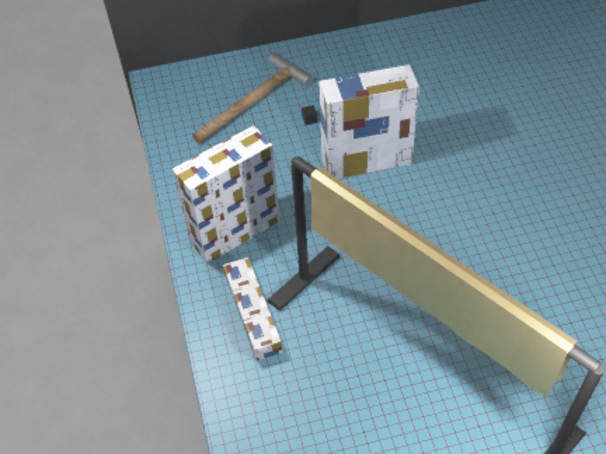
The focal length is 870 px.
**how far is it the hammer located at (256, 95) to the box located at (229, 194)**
39 cm

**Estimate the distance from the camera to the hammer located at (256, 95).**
184 cm

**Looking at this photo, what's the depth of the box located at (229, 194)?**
151 cm

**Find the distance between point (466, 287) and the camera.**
118 cm

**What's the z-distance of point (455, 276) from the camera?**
118 cm

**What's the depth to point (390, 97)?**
158 cm

